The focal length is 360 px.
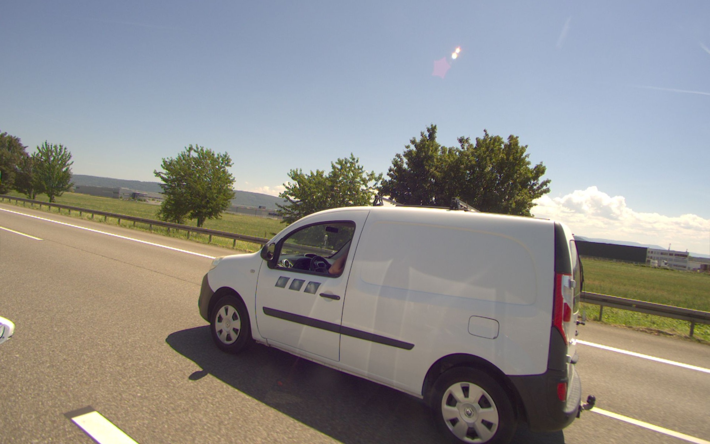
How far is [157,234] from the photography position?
21366 mm

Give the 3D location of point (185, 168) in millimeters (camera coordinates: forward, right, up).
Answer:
(27209, -12786, 4523)

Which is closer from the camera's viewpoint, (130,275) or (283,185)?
(130,275)

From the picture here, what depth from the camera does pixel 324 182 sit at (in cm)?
2076

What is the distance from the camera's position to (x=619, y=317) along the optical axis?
2342mm

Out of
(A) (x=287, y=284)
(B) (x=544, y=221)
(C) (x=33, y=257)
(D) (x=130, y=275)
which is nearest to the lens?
(B) (x=544, y=221)

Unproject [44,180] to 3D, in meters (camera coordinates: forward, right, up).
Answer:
(44.51, -38.00, 6.11)

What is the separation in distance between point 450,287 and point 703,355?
8189mm

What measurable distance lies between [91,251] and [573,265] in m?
12.6

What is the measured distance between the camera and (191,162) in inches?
1135

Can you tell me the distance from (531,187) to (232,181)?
2324 centimetres

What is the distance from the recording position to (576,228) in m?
2.61

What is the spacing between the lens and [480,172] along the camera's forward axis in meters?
15.9

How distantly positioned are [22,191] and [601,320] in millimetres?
67242

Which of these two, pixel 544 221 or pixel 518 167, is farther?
pixel 518 167

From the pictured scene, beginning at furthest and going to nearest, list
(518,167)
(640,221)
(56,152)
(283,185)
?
(56,152) > (283,185) > (518,167) > (640,221)

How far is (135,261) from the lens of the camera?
10151mm

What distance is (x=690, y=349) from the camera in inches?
317

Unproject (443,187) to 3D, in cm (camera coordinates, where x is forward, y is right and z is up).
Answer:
(1778, 426, 211)

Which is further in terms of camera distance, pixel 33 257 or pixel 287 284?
pixel 33 257

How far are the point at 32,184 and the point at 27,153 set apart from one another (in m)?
18.5

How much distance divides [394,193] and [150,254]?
1224 cm

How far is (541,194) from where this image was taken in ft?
55.6
